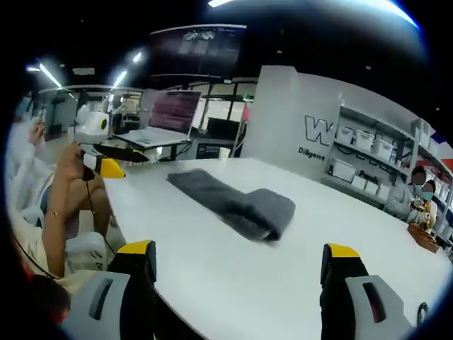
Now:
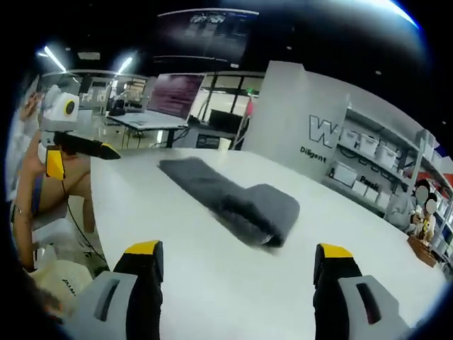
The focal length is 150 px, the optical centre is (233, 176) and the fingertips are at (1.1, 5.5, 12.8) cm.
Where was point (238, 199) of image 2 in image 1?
[240, 203]
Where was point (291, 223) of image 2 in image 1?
[287, 220]
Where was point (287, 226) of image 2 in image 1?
[284, 222]
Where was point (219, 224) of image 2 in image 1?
[223, 226]
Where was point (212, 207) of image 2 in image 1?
[218, 211]
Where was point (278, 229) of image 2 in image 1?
[275, 225]
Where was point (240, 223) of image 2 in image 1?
[242, 223]
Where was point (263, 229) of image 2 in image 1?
[262, 226]
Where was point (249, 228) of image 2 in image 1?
[250, 226]
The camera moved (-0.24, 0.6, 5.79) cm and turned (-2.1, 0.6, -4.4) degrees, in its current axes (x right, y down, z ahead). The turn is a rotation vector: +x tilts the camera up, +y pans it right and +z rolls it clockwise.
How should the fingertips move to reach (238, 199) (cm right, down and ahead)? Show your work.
Same point in image 1: (240, 203)
Lens distortion: small
Corrected for the turn = (240, 203) rotated by (2.1, -0.6, 4.4) degrees = (237, 198)
Shift in x = 237 - 238 = -1 px, too small to triangulate
Depth by eye ~ 28.6 cm
Right of the camera = (x - centre x) * depth / focal length = (238 - 233) * 28.6 / 150 = 1.0 cm
Down from the camera = (y - centre y) * depth / focal length = (199 - 176) * 28.6 / 150 = 4.4 cm
From the fingertips = (right, down, depth) - fingertips = (1.0, 4.4, 28.6) - (1.1, 5.5, 12.8) = (-0.1, -1.1, 15.8) cm
Is that point where the fingertips would close? no
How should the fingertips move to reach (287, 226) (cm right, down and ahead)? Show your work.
Same point in image 1: (284, 222)
Lens distortion: small
Corrected for the turn = (284, 222) rotated by (2.1, -0.6, 4.4) degrees = (278, 220)
Shift in x = 278 - 287 = -9 px, too small to triangulate
Depth by eye ~ 27.2 cm
Right of the camera ~ 10.7 cm
Down from the camera ~ 9.9 cm
From the fingertips = (right, down, depth) - fingertips = (10.7, 9.9, 27.2) - (1.1, 5.5, 12.8) = (9.6, 4.4, 14.4) cm
Is that point where the fingertips would close? no
